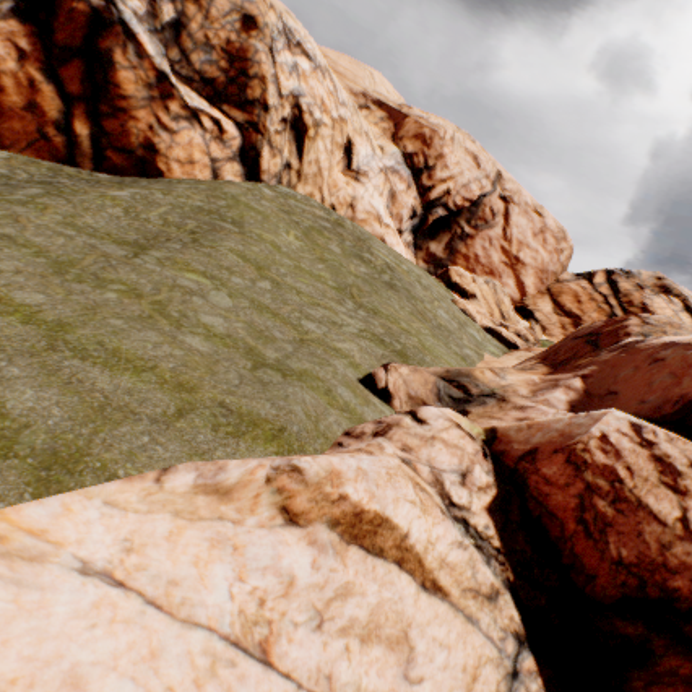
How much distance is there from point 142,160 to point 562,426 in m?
25.9

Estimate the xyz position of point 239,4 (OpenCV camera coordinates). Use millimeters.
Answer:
(-6182, -20215, 30842)

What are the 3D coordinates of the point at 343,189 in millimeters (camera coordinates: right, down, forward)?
(-74, -12556, 41385)

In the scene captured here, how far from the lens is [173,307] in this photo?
47.1ft

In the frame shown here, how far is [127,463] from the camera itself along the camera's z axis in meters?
8.16

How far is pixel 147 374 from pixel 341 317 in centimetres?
958

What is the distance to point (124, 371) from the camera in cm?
1056

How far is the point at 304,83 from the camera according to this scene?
34.1m

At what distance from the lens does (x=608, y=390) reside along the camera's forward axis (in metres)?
13.4

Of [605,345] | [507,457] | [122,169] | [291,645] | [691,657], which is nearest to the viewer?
[291,645]

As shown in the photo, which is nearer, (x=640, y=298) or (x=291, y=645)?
(x=291, y=645)

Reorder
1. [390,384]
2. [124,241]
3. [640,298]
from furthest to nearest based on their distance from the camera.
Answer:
1. [640,298]
2. [124,241]
3. [390,384]

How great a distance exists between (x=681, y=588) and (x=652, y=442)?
2.65 m

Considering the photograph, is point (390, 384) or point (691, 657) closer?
point (691, 657)

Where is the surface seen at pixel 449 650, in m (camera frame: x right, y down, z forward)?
(1.50, 4.37, 7.45)

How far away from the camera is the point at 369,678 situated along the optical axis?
651 cm

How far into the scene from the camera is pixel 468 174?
52.6 metres

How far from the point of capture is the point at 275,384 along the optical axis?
12183mm

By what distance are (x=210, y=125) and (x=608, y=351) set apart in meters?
24.5

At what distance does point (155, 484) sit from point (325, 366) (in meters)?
7.56

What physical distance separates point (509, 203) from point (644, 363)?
47.8 meters

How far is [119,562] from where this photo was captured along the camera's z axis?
5893mm
